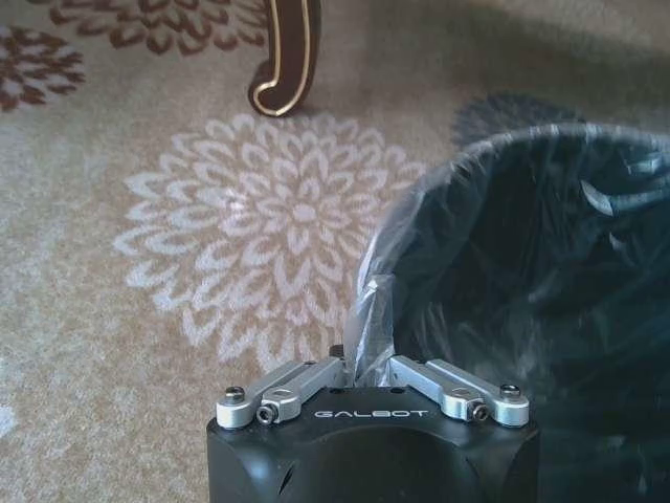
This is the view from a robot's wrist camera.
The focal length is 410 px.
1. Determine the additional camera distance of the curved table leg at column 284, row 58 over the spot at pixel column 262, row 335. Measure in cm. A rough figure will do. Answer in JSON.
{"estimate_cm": 13}
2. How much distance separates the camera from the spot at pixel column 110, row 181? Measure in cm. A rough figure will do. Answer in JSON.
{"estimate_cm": 52}
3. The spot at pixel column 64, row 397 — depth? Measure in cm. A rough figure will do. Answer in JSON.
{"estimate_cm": 37}
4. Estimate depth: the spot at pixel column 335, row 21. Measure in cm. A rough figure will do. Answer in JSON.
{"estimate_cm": 87}
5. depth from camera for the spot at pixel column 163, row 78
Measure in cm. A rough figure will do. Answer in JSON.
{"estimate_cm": 66}
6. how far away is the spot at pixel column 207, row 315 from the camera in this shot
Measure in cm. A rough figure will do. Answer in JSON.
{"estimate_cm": 45}
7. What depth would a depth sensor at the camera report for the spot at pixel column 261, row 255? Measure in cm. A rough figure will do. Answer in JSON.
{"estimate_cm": 50}
